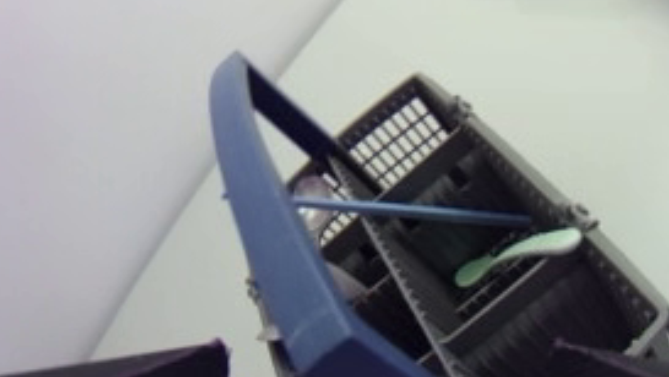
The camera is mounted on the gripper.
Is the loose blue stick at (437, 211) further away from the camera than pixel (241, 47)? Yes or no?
no
